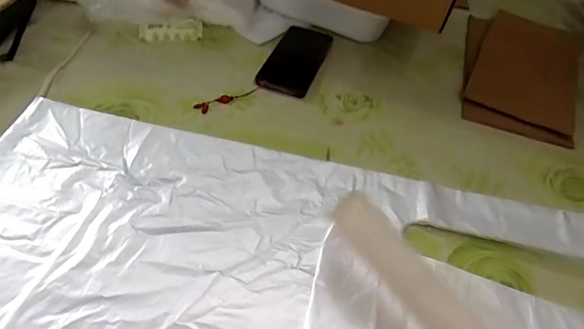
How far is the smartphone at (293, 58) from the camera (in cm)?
65.0
